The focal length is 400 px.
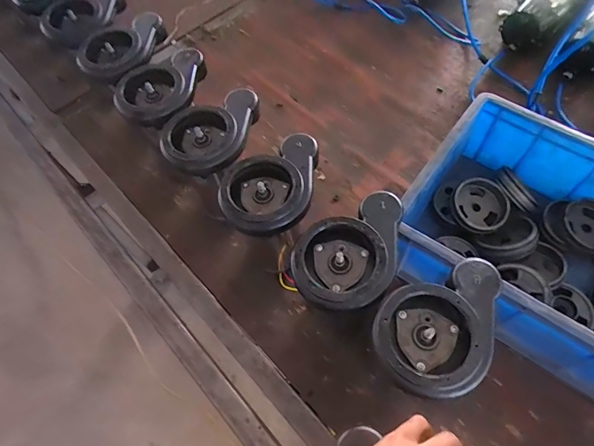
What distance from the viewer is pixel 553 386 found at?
58.6 centimetres

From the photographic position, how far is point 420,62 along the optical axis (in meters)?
0.923

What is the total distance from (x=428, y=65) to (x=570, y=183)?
42.4cm

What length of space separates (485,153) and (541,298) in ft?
0.954

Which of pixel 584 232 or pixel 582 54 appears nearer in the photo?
pixel 584 232

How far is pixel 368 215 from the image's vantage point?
0.507 m

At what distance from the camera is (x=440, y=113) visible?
2.699 ft

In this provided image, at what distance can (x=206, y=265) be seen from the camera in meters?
0.685

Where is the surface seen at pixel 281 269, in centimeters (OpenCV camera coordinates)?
(-2.6, 7.8, 66.7)

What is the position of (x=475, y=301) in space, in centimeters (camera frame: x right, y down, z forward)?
(19.9, 8.8, 44.0)

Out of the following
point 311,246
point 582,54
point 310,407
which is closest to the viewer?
point 311,246

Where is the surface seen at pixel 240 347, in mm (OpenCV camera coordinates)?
(-90, 195, 621)

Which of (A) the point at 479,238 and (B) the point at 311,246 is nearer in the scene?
(B) the point at 311,246

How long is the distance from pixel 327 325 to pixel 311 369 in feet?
0.230

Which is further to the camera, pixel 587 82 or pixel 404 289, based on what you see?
pixel 587 82

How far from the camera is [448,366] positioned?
1.392ft

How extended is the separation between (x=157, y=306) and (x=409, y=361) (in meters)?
0.412

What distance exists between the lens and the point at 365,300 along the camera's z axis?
0.450 metres

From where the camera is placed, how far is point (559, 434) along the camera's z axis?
56.9 cm

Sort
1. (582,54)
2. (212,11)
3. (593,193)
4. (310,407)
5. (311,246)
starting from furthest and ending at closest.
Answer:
(212,11) → (582,54) → (593,193) → (310,407) → (311,246)

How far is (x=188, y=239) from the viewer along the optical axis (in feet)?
2.386

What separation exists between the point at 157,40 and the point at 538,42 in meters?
0.798

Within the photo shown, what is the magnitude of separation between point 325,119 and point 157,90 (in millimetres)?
361
